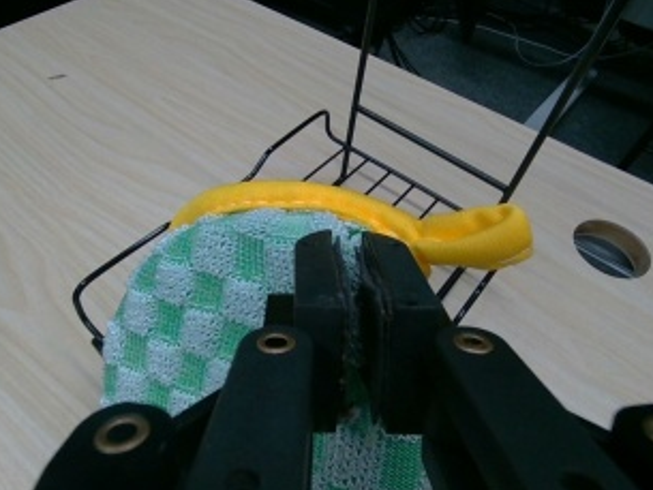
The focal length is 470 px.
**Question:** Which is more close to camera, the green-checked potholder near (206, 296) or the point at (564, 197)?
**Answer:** green-checked potholder near (206, 296)

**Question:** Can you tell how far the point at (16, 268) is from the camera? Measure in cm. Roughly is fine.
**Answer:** 28

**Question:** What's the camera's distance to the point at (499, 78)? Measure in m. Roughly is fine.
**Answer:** 1.63

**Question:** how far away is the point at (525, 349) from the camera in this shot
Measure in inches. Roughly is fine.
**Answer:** 11

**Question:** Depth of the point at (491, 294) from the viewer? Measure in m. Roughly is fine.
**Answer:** 0.29

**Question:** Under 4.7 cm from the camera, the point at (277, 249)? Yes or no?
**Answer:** no

